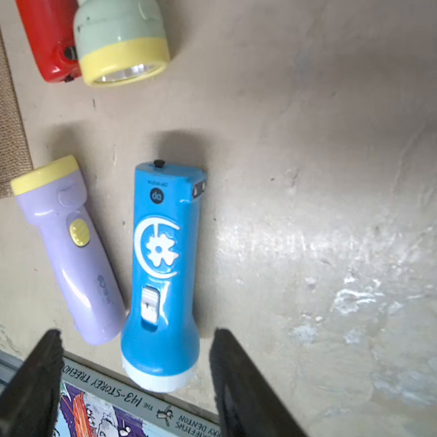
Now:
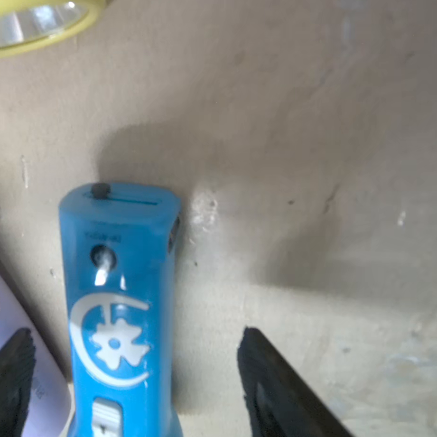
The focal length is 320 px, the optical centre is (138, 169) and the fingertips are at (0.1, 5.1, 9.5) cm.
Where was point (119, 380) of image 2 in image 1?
[159, 274]
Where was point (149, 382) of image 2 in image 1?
[177, 279]
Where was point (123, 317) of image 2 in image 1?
[164, 233]
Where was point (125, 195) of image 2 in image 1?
[173, 167]
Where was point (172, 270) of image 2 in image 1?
[197, 216]
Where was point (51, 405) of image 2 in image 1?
[113, 310]
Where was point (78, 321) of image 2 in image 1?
[139, 234]
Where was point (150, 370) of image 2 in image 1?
[178, 270]
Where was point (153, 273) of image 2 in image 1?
[184, 207]
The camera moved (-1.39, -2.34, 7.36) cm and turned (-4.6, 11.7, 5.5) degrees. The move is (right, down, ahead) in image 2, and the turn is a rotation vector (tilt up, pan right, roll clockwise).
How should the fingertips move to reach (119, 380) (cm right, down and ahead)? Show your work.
Match in image 1: (159, 274)
Lens distortion: small
With the camera's turn undone = (159, 274) rotated by (4.6, -11.7, -5.5) degrees = (102, 247)
Parallax in y = 247 - 380 = -133 px
Pixels from centre = 247 - 169 = 78 px
Depth = (focal length * move down - pixels from centre * move ahead) / parallax = (320 * (-2.34) - 78 * 7.36) / (-133) = (-748.8 - 574.08) / (-133) = -1322.88 / (-133) = 9.9 cm
Right of the camera: about -0.6 cm
Down from the camera: about 6.1 cm
Offset = (right, down, depth) - fingertips = (-0.6, 6.1, 9.9) - (0.1, 5.1, 9.5) = (-0.7, 1.0, 0.4) cm
Between the fingers? maybe
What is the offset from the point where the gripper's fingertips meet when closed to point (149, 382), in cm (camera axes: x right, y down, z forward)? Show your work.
Match in image 1: (177, 279)
Lens distortion: small
With the camera's turn undone = (177, 279) rotated by (4.6, -11.7, -5.5) degrees = (120, 249)
Parallax in y = 249 - 382 = -133 px
Pixels from centre = 249 - 169 = 80 px
Depth = (focal length * move down - pixels from centre * move ahead) / parallax = (320 * (-2.34) - 80 * 7.36) / (-133) = (-748.8 - 588.8) / (-133) = -1337.6 / (-133) = 10.1 cm
Right of the camera: about 0.4 cm
Down from the camera: about 6.3 cm
Offset = (right, down, depth) - fingertips = (0.4, 6.3, 10.1) - (0.1, 5.1, 9.5) = (0.3, 1.2, 0.6) cm
Between the fingers? maybe
